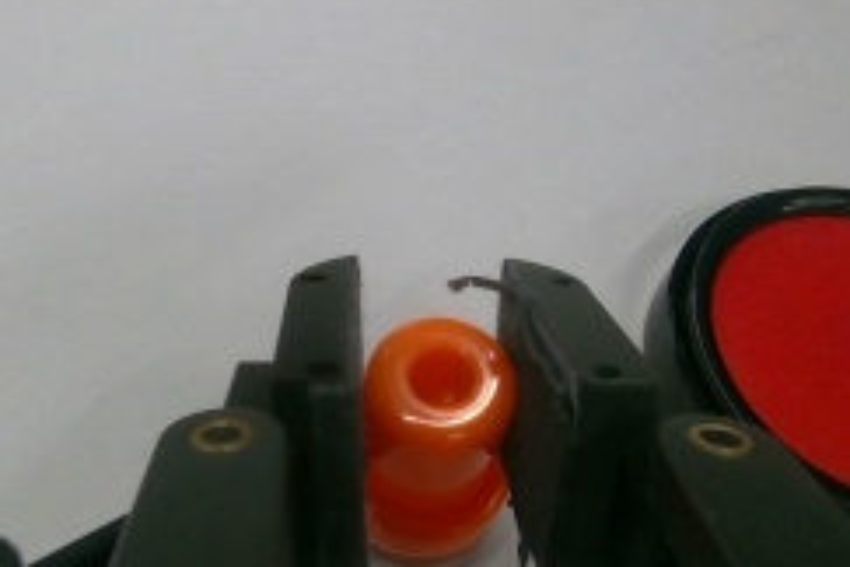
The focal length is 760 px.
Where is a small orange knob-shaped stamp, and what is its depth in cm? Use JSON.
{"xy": [442, 376], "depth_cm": 10.3}
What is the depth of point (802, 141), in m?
0.162
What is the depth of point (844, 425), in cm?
11.7
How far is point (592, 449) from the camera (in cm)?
8.1
